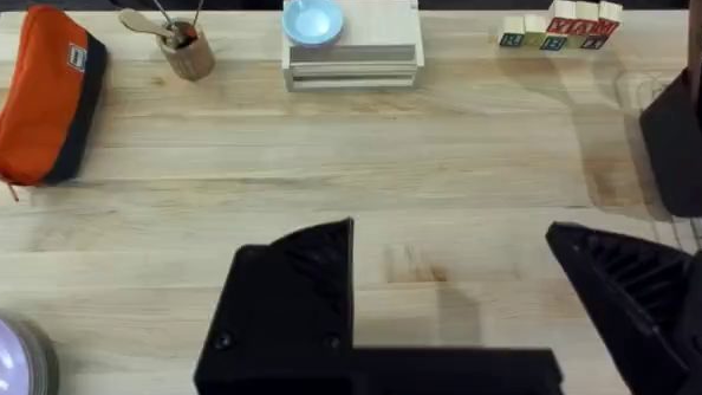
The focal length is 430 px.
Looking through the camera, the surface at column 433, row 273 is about 20.5 inches away.
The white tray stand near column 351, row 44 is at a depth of 22.3 inches.
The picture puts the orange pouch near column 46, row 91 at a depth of 20.4 inches.
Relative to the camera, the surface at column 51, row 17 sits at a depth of 21.6 inches.
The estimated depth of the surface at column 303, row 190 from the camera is 21.9 inches.
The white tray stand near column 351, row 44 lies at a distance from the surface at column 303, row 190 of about 8.0 inches.
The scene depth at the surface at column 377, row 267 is 20.6 inches.
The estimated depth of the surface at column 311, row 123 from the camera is 23.2 inches.
